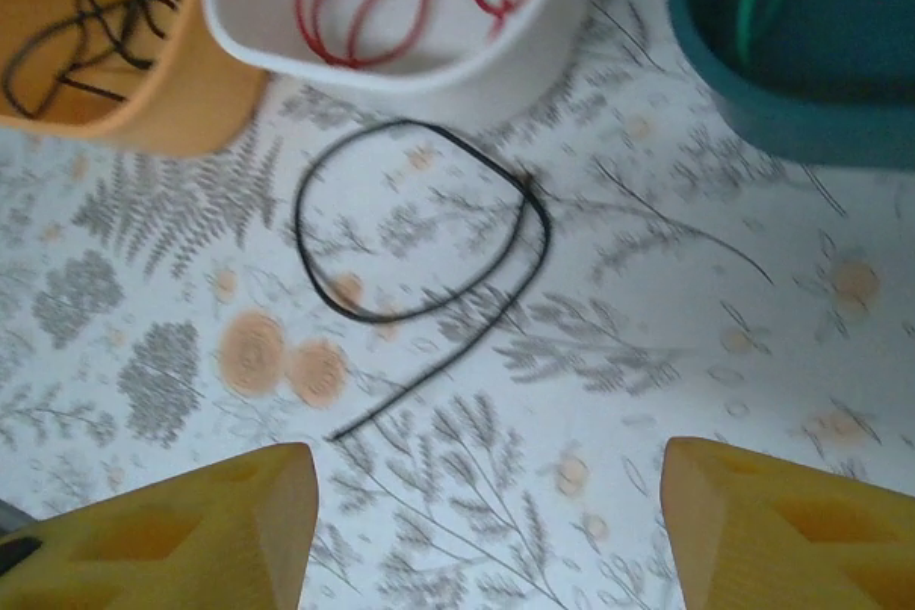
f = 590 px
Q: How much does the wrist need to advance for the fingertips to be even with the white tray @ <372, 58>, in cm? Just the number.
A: 23.0
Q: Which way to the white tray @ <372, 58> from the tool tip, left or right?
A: left
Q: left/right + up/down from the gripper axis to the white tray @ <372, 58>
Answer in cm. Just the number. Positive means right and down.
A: -5.3, -3.3
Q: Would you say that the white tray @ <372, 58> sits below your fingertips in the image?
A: no
